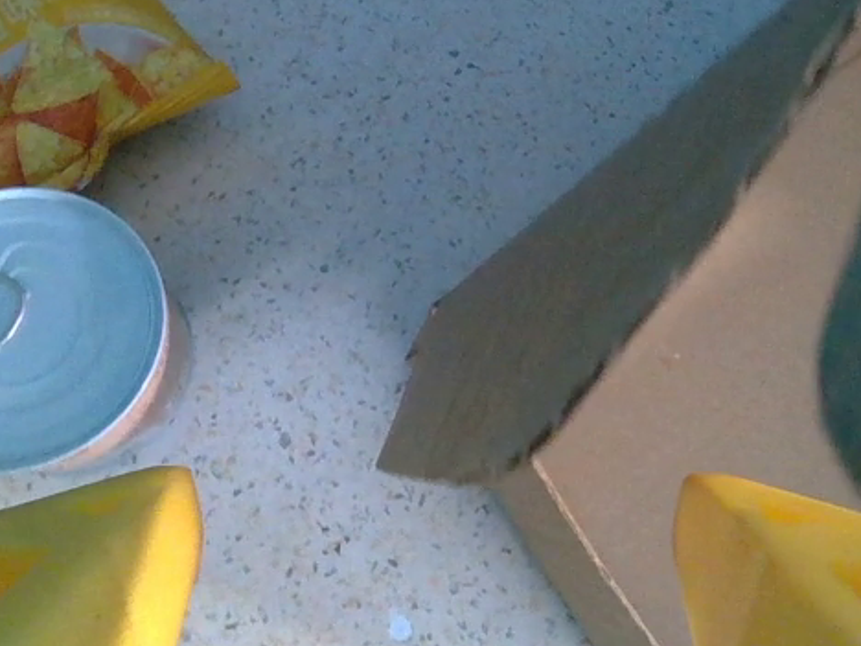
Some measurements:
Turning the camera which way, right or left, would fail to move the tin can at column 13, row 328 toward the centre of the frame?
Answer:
Right.
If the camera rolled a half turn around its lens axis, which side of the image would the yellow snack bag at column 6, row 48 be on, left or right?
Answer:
Right.
